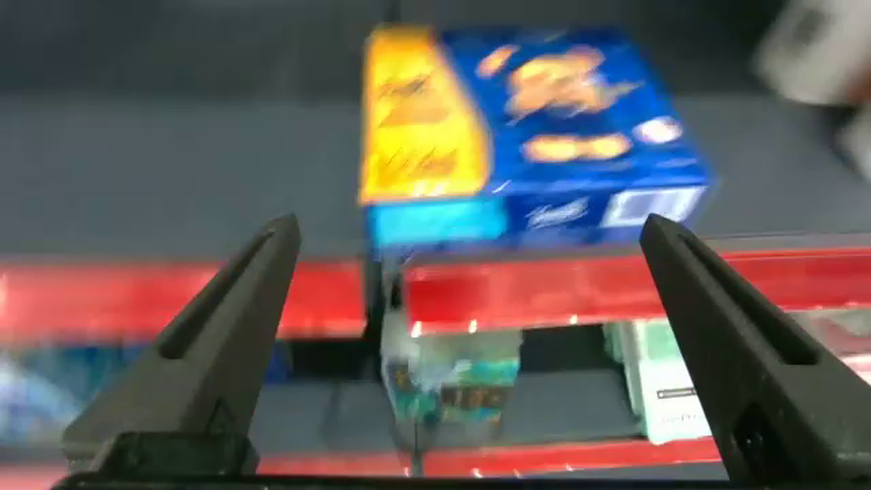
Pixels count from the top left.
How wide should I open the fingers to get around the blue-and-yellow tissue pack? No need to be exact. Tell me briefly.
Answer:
Somewhere near 6 inches.
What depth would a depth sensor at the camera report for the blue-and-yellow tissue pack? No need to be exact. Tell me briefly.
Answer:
About 8 inches from the camera.
